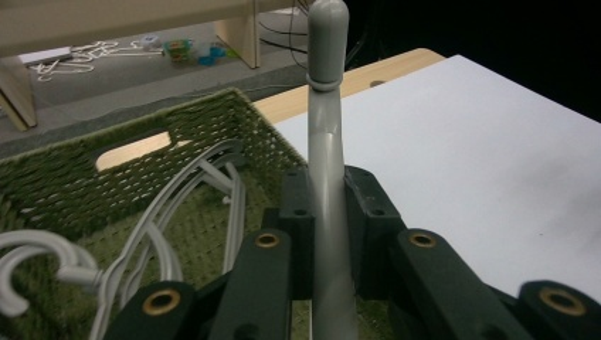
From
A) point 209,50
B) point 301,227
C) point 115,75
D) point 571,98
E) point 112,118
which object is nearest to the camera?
point 301,227

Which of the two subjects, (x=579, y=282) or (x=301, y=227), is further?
(x=579, y=282)

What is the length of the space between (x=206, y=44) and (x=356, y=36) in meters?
1.016

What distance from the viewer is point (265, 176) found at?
1.259 feet

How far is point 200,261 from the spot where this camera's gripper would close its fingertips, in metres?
0.270

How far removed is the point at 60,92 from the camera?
5.268 ft

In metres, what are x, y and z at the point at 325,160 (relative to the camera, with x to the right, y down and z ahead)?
(0.009, -0.004, 0.119)

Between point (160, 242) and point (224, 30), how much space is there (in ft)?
6.240

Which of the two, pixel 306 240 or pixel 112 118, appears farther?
pixel 112 118

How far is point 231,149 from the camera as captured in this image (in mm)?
405

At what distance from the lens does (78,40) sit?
133.9cm

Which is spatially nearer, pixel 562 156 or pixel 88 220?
pixel 88 220

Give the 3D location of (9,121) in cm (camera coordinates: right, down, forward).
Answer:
(-136.2, -23.1, 142.8)

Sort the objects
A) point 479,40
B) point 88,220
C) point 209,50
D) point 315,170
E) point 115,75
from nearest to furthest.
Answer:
1. point 315,170
2. point 88,220
3. point 479,40
4. point 115,75
5. point 209,50

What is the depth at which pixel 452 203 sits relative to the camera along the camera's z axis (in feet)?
1.390

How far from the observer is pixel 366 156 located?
476mm

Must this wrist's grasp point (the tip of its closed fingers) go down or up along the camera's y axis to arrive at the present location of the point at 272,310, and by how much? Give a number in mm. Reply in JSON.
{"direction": "down", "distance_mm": 17}

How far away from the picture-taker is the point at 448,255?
0.067 m

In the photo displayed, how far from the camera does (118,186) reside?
0.345 m

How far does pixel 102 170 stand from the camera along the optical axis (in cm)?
32.5

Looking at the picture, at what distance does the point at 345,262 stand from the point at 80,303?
0.326 m

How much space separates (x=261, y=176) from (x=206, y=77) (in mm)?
1571

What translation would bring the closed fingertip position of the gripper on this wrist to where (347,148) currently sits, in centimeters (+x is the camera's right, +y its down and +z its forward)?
(6.5, -4.3, 37.4)

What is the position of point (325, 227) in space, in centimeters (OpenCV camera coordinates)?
(0.8, 1.8, 9.7)

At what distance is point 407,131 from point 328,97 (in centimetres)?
42.0

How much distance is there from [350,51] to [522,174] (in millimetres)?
1274

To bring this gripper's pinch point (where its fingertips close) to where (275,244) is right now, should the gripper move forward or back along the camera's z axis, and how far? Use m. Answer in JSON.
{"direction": "back", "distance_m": 0.042}
